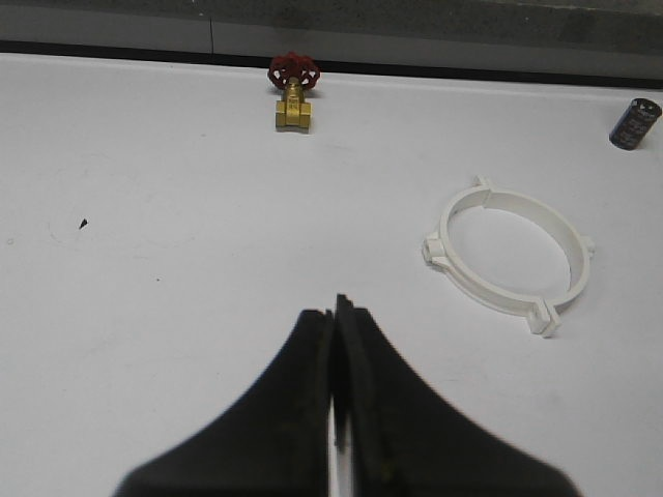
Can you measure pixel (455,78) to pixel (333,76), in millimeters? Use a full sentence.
Pixel (455,78) and pixel (333,76) sit about 147 millimeters from each other.
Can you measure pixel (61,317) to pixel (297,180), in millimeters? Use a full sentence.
Pixel (61,317) and pixel (297,180) sit about 218 millimeters from each other.
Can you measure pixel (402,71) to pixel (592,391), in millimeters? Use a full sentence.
Pixel (402,71) and pixel (592,391) sit about 392 millimeters from each other.
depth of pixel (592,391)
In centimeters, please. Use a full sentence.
The distance from the camera to pixel (592,391) is 36 centimeters.
